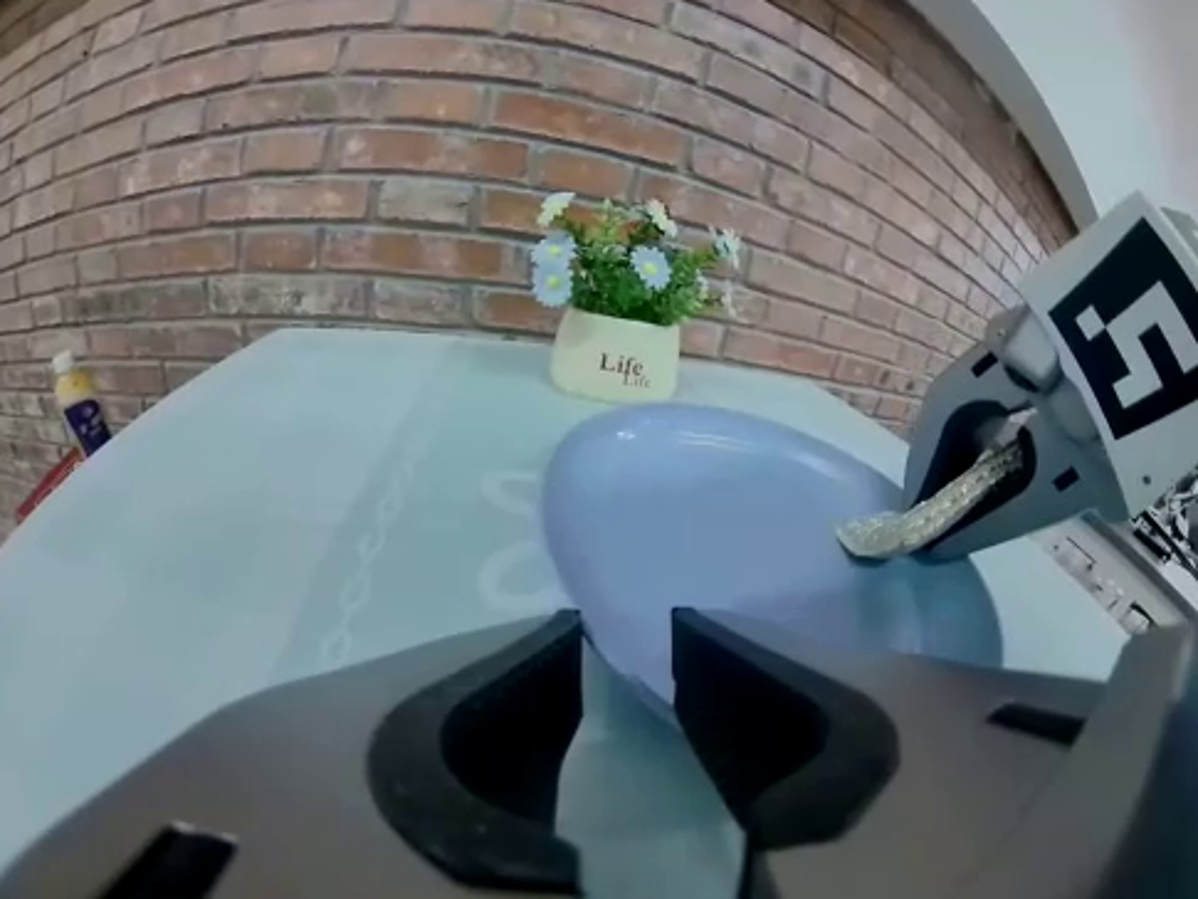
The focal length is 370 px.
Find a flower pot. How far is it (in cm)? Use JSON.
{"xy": [608, 359], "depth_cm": 31.4}
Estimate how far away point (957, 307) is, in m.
0.62
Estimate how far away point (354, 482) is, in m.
0.18
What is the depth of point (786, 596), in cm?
16.4
